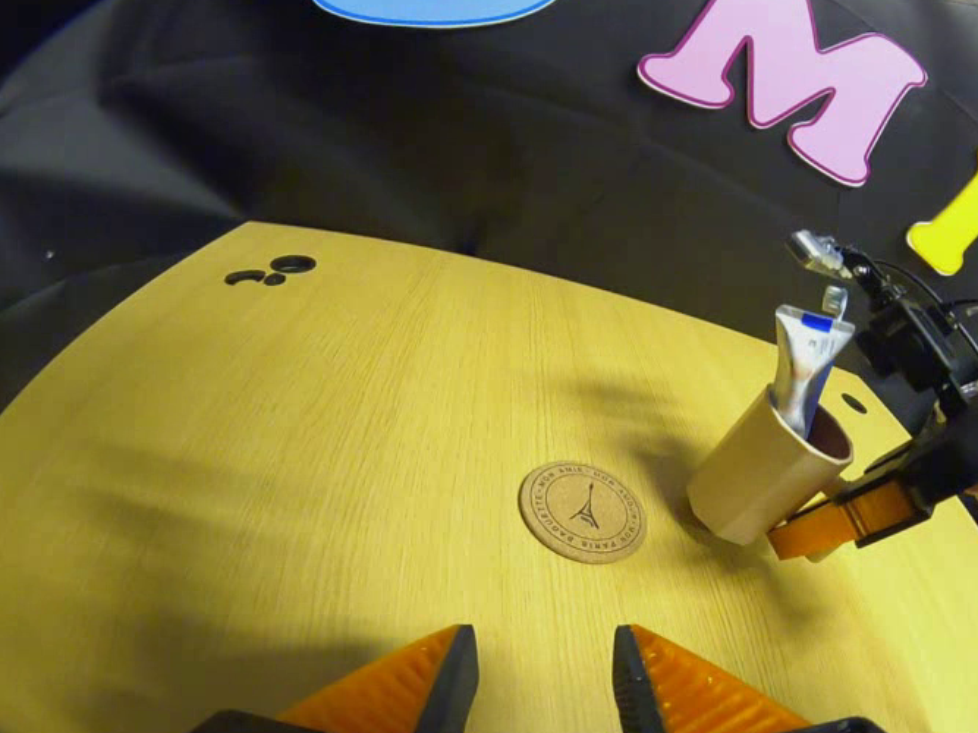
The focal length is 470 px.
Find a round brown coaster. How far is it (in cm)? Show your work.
Location: (579, 507)
Edge pixels: (522, 483), (640, 542)
Size in the image = √((640 - 522)² + (542 - 483)²) = 132 px
Real size ≈ 9.0 cm
Depth = focal length · real size / size in the image = 470 · 9.0 / 132 = 32.0 cm
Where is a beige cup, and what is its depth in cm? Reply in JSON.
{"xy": [769, 468], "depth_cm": 27.1}
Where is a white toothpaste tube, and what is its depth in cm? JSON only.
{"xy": [814, 336], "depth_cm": 24.3}
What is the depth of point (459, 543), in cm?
25.5
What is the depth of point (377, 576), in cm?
22.1
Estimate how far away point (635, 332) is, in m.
0.556
